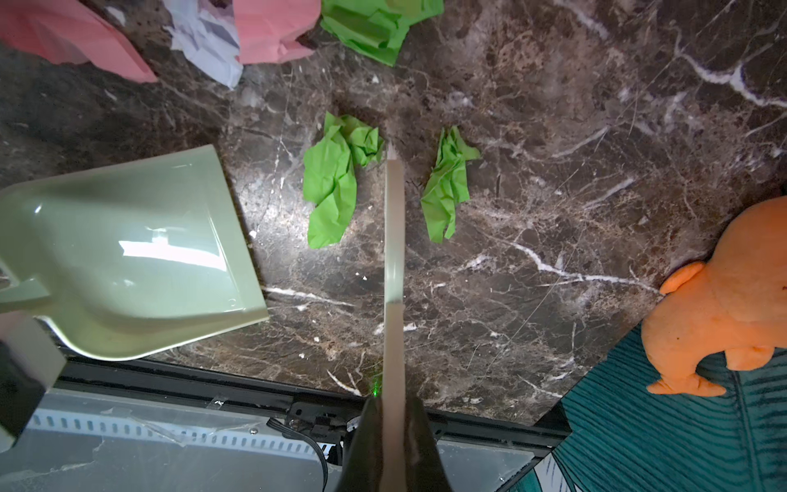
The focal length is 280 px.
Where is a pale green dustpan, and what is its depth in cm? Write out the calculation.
Pixel: (128, 255)
Endpoints: (104, 167), (142, 356)
Size in pixels = √((142 − 104)² + (356 − 167)²) = 193 px
True size ≈ 12.9 cm
Distance from the camera = focal length × true size ÷ size in pixels = 280 × 12.9 ÷ 193 = 18.7 cm
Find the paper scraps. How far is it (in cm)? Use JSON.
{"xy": [332, 192], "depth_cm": 18.7}
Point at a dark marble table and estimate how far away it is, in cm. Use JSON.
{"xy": [553, 212], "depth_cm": 23.1}
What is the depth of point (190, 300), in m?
0.23
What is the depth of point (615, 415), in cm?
37.1
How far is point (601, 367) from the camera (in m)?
0.40
